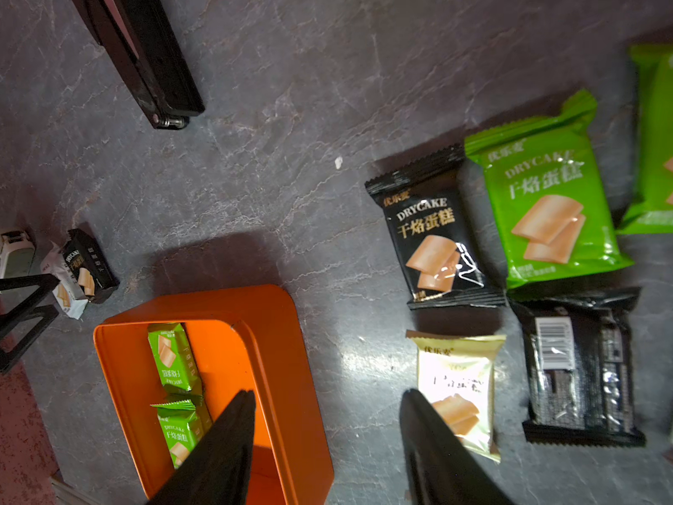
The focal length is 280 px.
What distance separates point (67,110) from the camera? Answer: ~29 centimeters
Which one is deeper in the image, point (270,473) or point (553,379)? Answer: Point (270,473)
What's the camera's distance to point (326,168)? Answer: ~19 centimeters
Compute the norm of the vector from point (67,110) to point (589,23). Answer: ~43 centimeters
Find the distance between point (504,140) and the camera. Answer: ~15 centimeters
